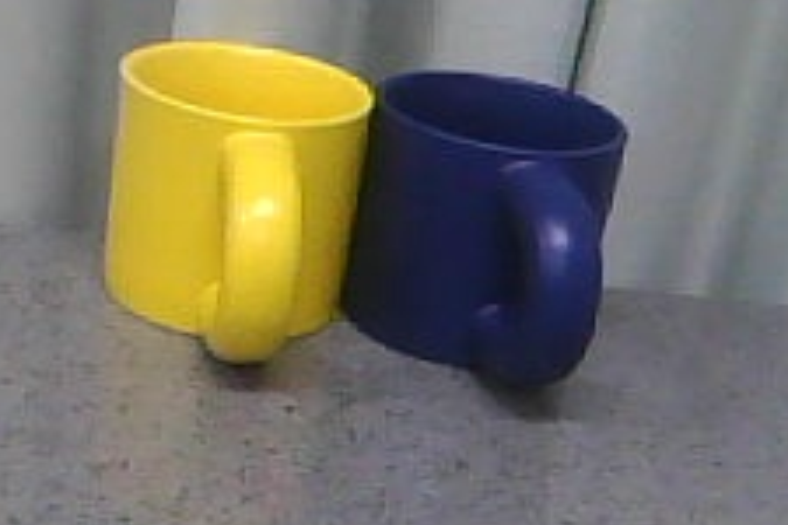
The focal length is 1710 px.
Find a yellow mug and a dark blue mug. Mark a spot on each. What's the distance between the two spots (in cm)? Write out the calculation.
Yellow mug: at (239, 134), depth ≈ 55.9 cm
Dark blue mug: at (492, 173), depth ≈ 56.4 cm
Gap across the image ≈ 8.4 cm
Depth gap = 56.4 - 55.9 = 0.5 cm
Distance = √(gap across the image² + depth gap²) = √(8.4² + 0.5²) = 8.4 cm
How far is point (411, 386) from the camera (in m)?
0.585
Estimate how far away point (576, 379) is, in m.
0.605
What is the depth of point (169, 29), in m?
0.651
